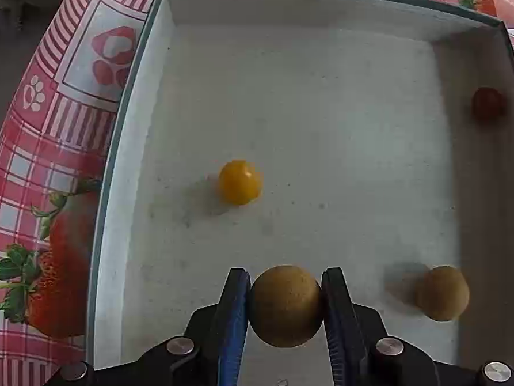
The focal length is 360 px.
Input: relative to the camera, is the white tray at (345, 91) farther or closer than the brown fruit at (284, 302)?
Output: Farther
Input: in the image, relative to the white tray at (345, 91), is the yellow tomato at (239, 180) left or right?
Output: Left
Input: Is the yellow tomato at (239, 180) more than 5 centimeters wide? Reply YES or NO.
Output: NO
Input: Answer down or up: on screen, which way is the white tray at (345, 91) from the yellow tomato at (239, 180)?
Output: Up
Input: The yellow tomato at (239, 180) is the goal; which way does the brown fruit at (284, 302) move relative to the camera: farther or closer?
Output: Farther
